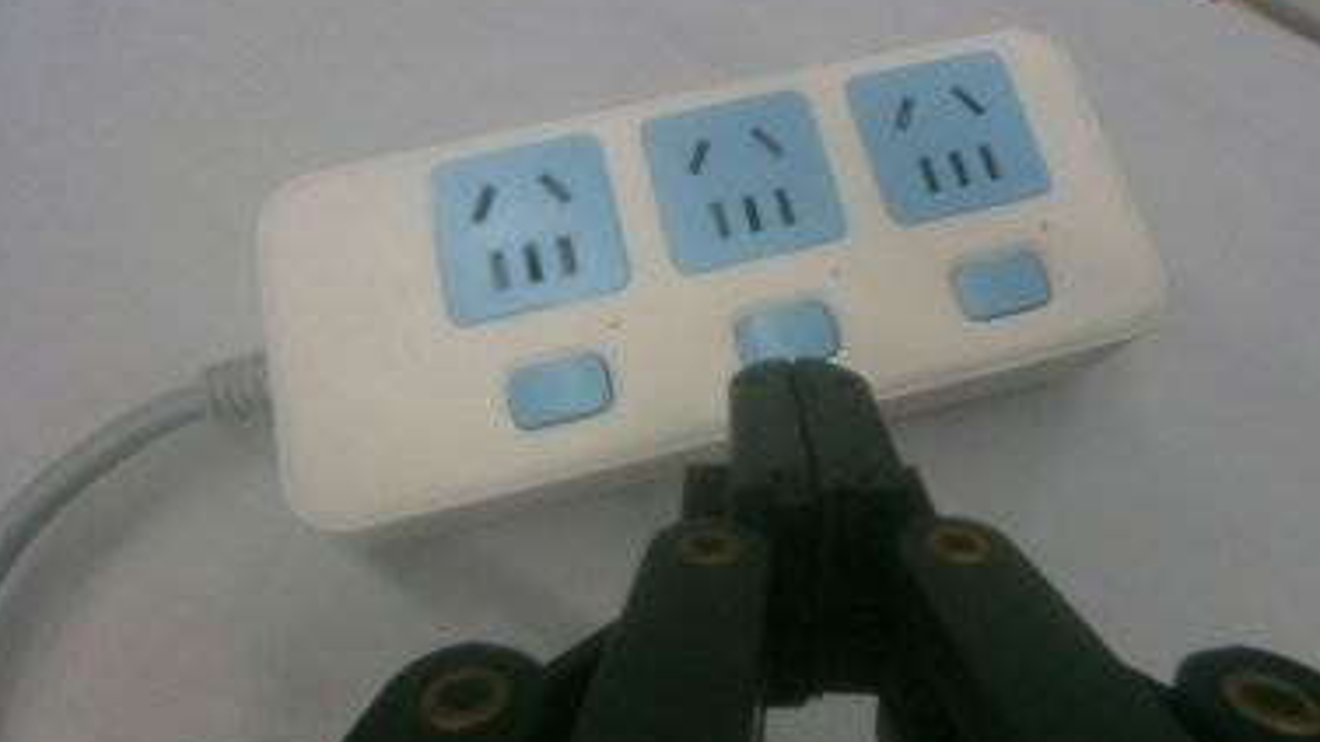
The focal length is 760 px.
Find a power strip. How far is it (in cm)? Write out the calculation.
Location: (866, 211)
Opposite edges: (275, 370), (1125, 191)
Size in pixels = √((1125 − 275)² + (370 − 191)²) = 869 px
Actual size ≈ 16.2 cm
Depth = focal length × actual size / size in pixels = 760 × 16.2 / 869 = 14.2 cm
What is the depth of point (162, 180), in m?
0.175
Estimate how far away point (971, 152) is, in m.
0.148
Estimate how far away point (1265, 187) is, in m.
0.182
